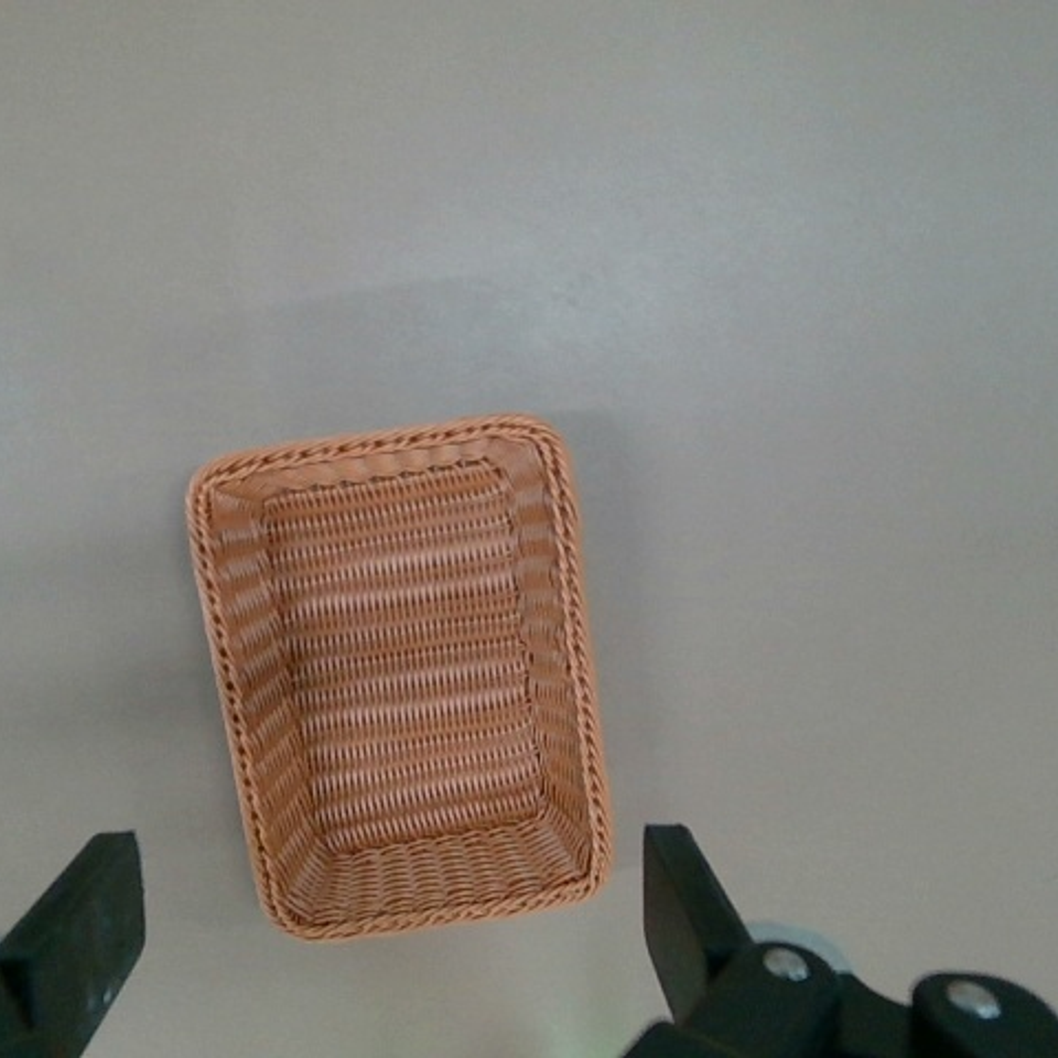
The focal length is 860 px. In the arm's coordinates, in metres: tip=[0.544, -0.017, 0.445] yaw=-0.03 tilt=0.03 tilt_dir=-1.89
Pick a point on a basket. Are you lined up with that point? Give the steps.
Basket: at (389, 578)
Going straight down, the gripper lands at: (434, 525)
Offset right in the picture ≈ -0.033 m
Offset up in the picture ≈ -0.037 m
Picture right, in the arm's axes = (cos(yaw), sin(yaw)) = (cos(-0.03), sin(-0.03)) = (1.000, -0.030)
Picture up, in the arm's axes = (-sin(yaw), cos(yaw)) = (0.030, 1.000)
Move = offset right · picture right + offset up · picture up = -0.033 · (1.000, -0.030) + (-0.037) · (0.030, 1.000) = (-0.034, -0.036) m
Target = tip + move = (0.544, -0.017) + (-0.034, -0.036) = (0.510, -0.053) m
Length of the move = √((-0.034)² + (-0.036)²) = 0.050 m
Lined up (within 0.02 m)? 0.050 ≥ 0.02, so no
